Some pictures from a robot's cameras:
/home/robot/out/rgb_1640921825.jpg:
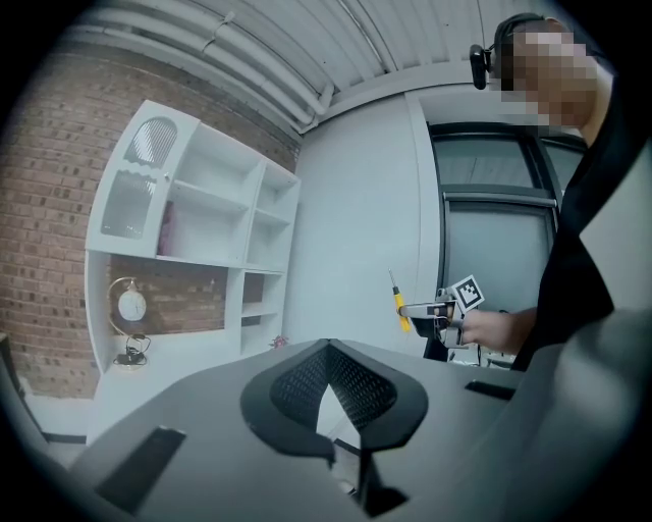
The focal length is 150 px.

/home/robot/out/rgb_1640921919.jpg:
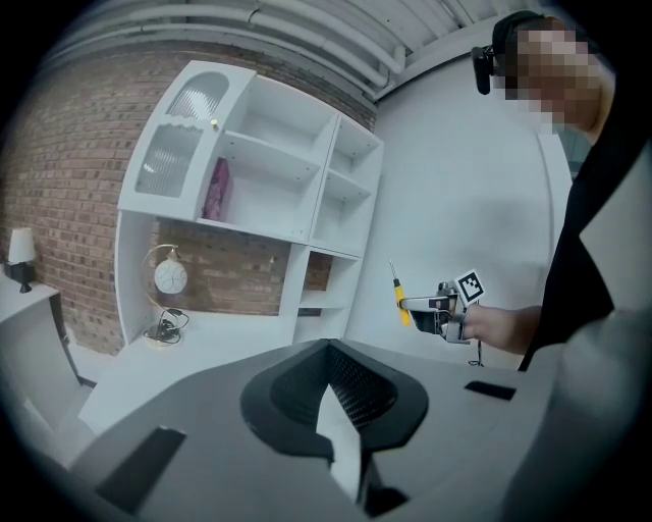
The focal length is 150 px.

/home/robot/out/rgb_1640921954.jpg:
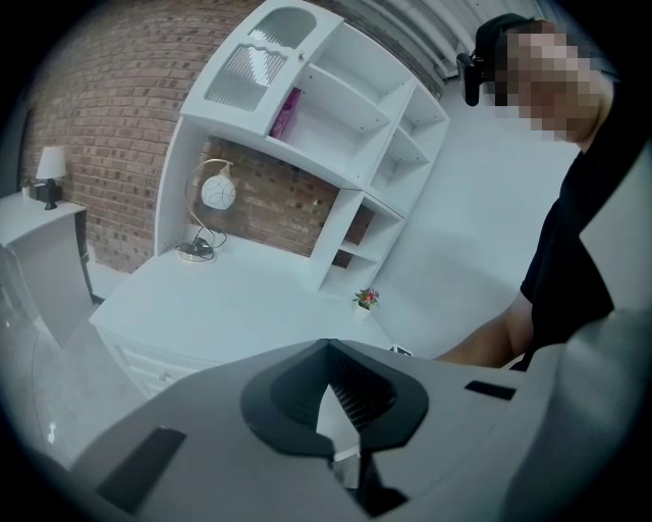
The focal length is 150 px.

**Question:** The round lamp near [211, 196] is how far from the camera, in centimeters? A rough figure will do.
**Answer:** 46 cm

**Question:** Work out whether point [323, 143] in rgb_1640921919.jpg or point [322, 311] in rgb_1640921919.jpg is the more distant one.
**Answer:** point [322, 311] in rgb_1640921919.jpg

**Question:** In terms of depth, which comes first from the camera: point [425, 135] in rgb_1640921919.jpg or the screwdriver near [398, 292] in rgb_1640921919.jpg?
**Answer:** the screwdriver near [398, 292] in rgb_1640921919.jpg

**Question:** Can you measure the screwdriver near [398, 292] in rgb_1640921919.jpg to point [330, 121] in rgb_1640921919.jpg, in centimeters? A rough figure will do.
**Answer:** 81 cm

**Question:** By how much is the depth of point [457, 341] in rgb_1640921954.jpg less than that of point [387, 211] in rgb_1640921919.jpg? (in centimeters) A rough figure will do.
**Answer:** 36 cm

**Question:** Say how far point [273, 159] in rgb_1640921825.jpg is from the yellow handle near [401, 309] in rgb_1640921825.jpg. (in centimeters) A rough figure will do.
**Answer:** 146 cm

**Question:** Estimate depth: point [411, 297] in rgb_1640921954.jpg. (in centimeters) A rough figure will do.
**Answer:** 79 cm

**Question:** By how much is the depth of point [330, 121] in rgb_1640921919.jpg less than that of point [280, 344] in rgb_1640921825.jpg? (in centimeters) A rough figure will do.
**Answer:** 19 cm

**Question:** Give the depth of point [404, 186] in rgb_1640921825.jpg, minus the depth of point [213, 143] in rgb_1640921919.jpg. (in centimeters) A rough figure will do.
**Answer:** 43 cm

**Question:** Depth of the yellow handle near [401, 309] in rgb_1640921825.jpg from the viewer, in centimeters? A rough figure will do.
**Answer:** 33 cm

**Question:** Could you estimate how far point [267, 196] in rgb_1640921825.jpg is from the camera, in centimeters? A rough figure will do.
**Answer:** 108 cm

